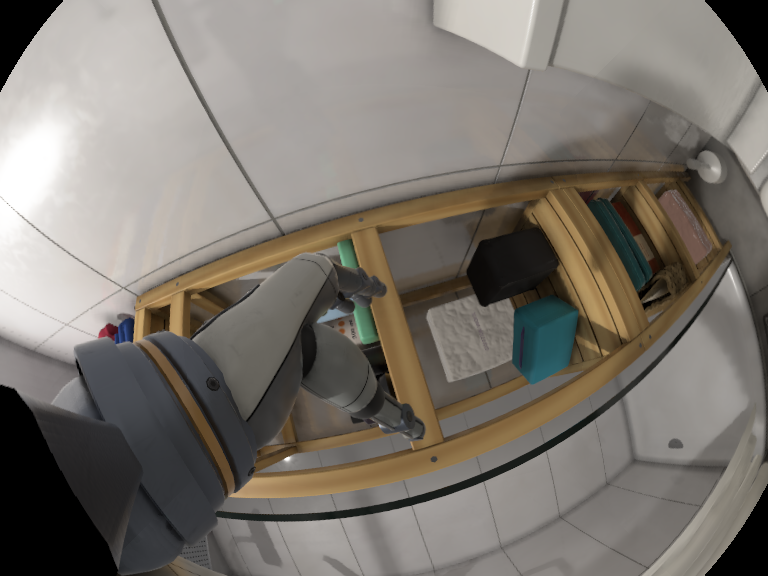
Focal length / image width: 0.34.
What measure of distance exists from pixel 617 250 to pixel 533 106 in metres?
0.314

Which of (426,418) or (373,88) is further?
(426,418)

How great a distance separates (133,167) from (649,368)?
632 mm

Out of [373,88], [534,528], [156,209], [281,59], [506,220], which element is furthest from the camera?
[534,528]

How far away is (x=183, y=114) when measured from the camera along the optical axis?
0.431 ft

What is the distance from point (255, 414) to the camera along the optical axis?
63 millimetres

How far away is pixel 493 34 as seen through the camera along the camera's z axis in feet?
0.271

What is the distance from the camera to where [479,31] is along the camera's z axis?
0.295 feet

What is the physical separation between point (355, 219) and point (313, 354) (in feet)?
0.785

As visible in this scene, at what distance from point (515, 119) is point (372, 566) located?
4.732ft

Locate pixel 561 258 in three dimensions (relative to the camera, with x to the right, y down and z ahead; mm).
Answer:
(277, -46, 338)

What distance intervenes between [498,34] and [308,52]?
133mm

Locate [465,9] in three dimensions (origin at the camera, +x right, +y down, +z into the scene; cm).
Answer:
(4.9, -16.9, 8.6)

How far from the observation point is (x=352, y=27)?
11.9 cm

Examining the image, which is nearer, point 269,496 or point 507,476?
point 269,496

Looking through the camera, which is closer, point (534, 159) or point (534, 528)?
point (534, 159)

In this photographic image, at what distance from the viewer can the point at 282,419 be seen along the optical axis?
76 millimetres

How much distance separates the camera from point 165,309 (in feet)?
1.097

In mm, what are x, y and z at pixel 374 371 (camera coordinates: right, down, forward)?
(-13, 116, 347)

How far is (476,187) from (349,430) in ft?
1.840

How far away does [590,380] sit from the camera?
0.210m

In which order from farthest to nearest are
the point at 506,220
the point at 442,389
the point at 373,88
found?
the point at 442,389
the point at 506,220
the point at 373,88

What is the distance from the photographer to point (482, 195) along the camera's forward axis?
0.312 metres
